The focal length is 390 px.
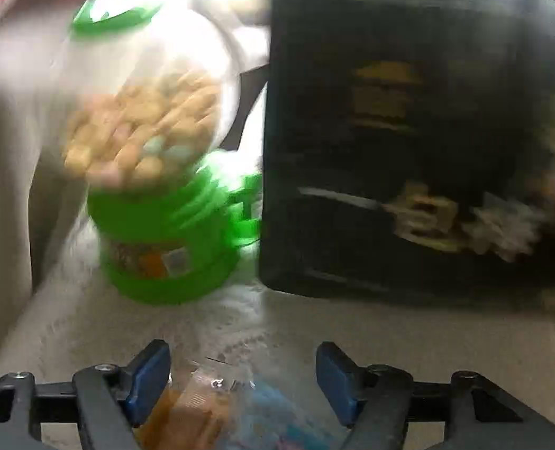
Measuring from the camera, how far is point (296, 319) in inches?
7.69

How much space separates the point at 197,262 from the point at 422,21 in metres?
0.146

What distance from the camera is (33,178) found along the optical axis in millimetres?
180

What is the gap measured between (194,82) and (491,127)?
119 mm

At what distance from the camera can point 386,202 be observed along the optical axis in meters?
0.158

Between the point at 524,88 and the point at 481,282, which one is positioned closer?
the point at 524,88

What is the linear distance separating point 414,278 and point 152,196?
0.126 m

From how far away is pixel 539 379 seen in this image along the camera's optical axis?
16.8cm

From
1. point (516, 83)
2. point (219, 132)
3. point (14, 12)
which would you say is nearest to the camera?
point (516, 83)

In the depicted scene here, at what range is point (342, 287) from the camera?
0.193 meters

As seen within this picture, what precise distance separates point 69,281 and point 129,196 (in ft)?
0.268

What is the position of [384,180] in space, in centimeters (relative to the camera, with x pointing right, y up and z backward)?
(4.3, 1.8, -15.3)

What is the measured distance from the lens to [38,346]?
175 millimetres

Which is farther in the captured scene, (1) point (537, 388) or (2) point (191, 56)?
(1) point (537, 388)

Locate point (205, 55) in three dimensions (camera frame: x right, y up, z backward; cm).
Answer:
(-2.8, 6.9, -14.8)

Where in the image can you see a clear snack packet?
[223, 417]

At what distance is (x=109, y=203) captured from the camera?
17.0 cm

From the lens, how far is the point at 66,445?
0.466ft
